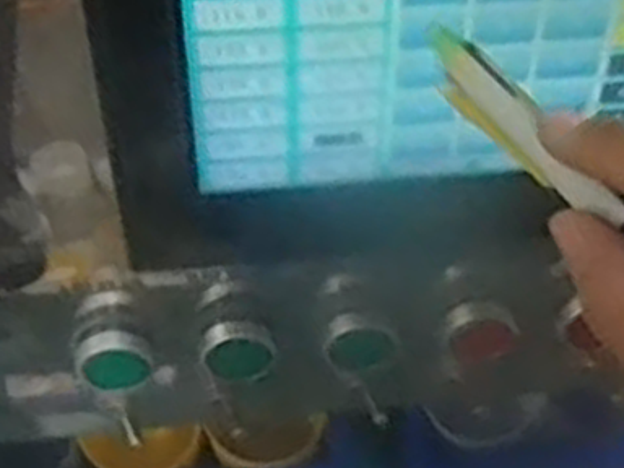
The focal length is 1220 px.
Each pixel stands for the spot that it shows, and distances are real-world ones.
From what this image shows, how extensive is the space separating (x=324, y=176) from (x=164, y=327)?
100mm

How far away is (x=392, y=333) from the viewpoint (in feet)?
1.462

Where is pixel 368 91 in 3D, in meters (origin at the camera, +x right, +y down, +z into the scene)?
(0.017, -0.042, 0.365)

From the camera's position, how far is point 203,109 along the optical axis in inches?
14.29

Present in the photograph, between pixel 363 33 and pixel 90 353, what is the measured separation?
15.7 cm

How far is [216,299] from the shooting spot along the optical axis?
0.446m

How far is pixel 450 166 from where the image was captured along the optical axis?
1.273ft

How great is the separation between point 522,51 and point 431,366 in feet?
0.471

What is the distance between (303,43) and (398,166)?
2.32 inches

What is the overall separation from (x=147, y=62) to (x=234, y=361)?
132 millimetres

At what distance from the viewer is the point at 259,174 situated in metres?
0.383

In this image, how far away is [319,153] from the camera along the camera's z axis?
38.0 cm

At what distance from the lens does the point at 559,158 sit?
30.4 cm

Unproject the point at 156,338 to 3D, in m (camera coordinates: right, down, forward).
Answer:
(-0.057, 0.039, 0.451)

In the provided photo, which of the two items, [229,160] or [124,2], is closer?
[124,2]

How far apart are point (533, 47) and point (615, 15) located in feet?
0.081

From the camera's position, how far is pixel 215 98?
360 millimetres

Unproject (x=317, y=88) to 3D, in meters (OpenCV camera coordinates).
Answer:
(0.002, -0.042, 0.362)

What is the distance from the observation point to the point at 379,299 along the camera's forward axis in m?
0.445
